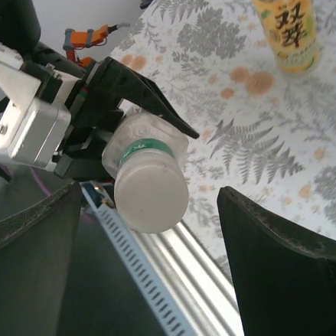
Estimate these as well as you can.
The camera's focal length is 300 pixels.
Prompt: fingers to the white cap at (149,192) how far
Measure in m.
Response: 0.007m.

